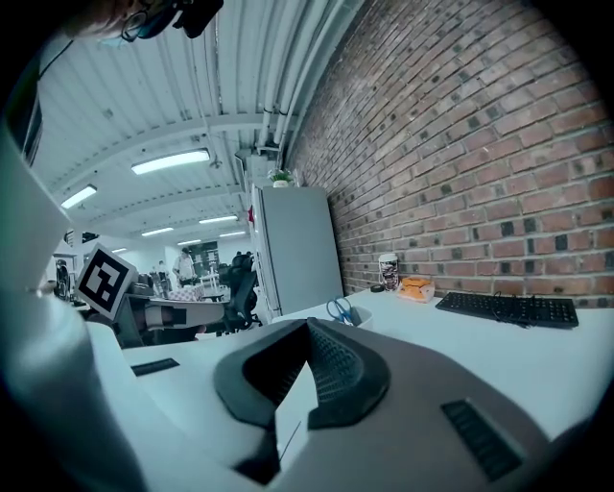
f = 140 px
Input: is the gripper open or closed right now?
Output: The fingers look partly open, with a gap between them and a white piece showing in it.
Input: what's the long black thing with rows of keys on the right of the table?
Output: a computer keyboard
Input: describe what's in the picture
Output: A fisheye view past a dark gripper over a white table with a black keyboard, an orange package and blue-handled scissors by a brick wall, with a tall grey cabinet or fridge and an office area behind.
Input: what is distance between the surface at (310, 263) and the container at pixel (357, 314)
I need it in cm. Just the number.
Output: 61.5
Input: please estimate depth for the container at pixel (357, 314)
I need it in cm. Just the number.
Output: 38.0
